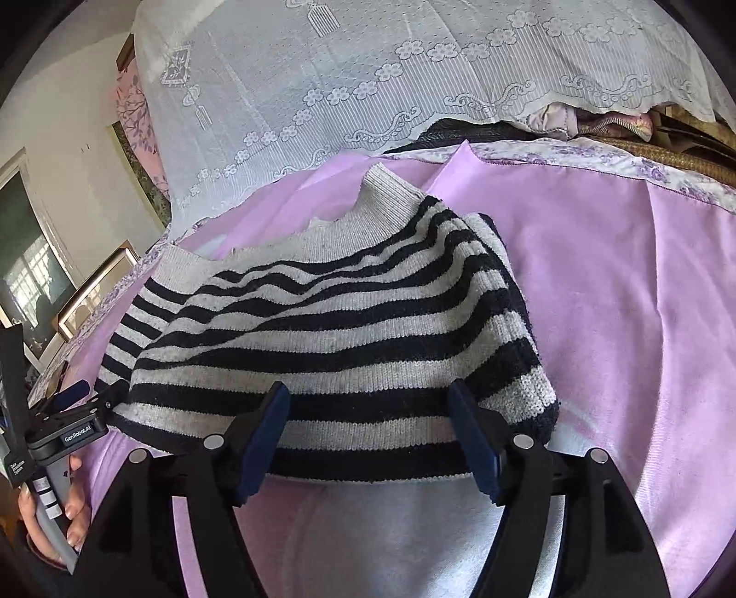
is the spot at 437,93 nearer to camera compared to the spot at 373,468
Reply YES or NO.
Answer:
NO.
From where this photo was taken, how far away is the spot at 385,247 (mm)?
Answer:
217
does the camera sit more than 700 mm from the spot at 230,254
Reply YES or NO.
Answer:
NO.
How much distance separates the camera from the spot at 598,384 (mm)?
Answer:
99
